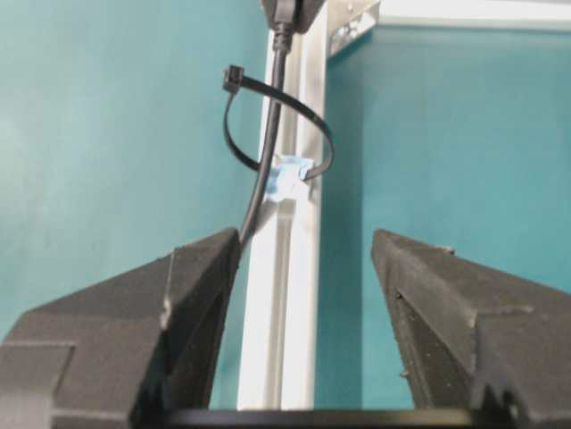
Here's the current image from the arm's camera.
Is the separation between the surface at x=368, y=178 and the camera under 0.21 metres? No
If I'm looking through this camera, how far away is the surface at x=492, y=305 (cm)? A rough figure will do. 8 centimetres from the camera.
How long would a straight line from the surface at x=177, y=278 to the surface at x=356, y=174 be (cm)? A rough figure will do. About 21 centimetres apart.
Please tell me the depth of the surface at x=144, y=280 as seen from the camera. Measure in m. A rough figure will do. 0.09 metres or so.
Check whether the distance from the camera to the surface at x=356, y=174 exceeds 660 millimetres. No
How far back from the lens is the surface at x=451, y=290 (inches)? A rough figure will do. It's about 4 inches away.
